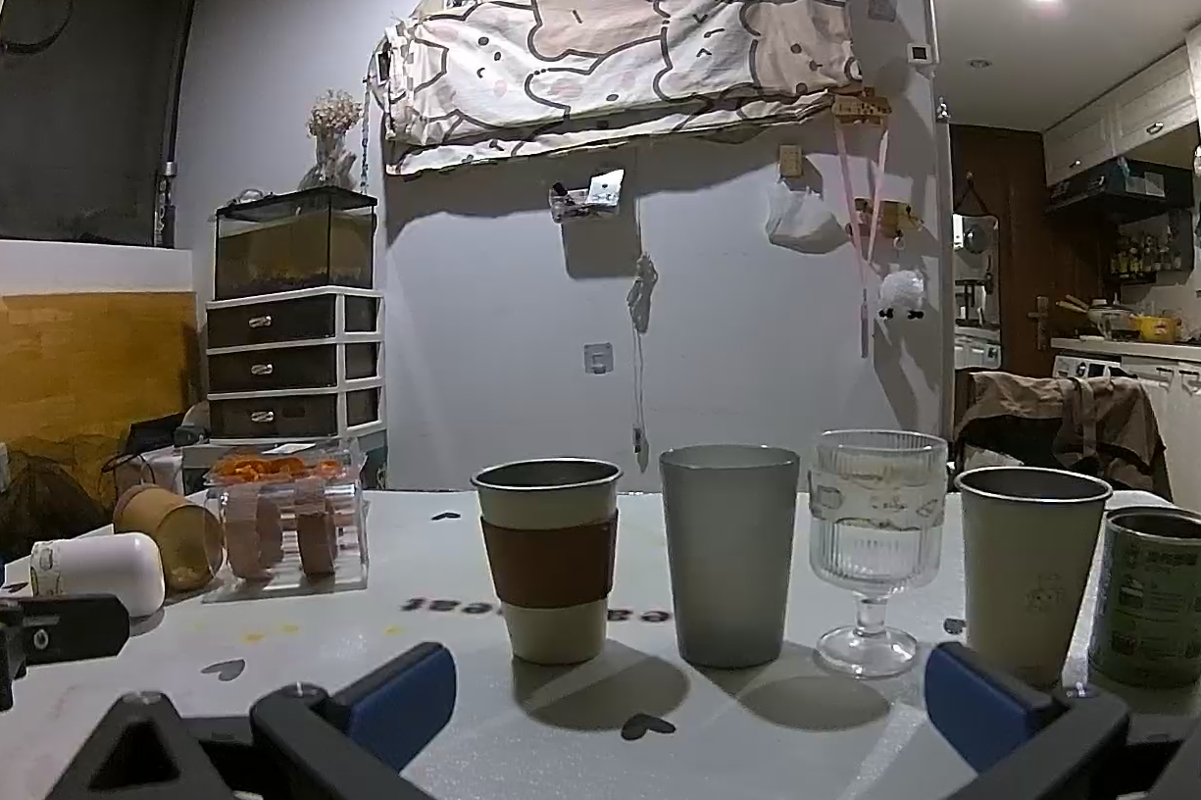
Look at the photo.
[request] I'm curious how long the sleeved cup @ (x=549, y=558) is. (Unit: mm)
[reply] 121 mm
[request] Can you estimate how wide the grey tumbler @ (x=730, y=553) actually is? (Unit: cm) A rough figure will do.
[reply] 6 cm
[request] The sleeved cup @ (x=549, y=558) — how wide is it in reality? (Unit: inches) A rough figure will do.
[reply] 3 in
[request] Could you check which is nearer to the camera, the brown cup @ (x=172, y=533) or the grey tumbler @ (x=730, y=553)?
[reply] the grey tumbler
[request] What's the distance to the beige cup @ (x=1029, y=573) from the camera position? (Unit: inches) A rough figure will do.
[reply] 13 in
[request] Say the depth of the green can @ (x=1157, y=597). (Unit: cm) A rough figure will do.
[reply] 31 cm
